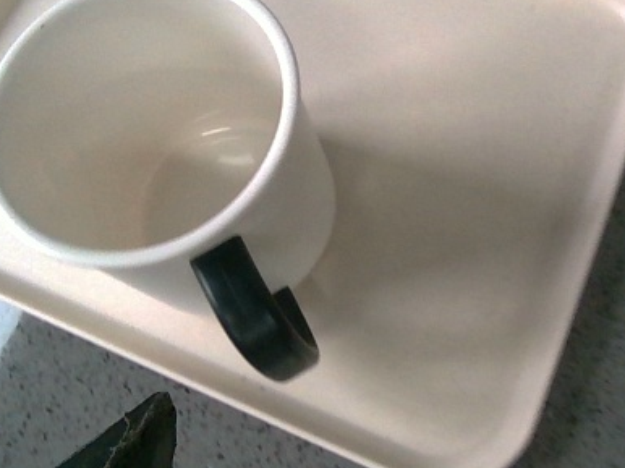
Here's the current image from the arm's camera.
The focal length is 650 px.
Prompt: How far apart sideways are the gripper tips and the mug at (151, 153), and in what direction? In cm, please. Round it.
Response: left 10

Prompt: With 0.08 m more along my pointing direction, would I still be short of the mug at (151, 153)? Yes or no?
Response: yes

